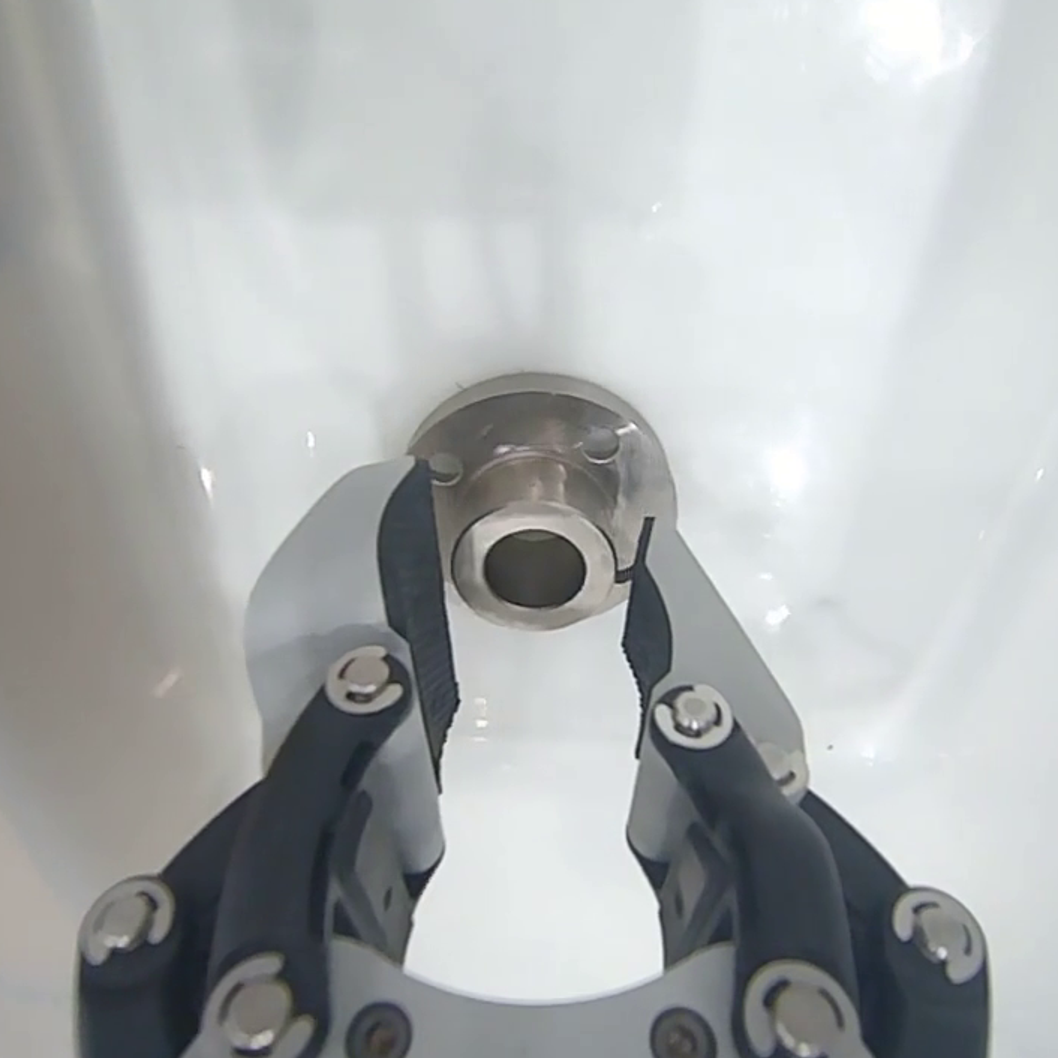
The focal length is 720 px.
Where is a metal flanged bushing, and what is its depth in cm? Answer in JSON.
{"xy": [529, 559], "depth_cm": 13.0}
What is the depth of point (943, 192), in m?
0.11
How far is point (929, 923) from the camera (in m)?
0.07
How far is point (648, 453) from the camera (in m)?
0.13
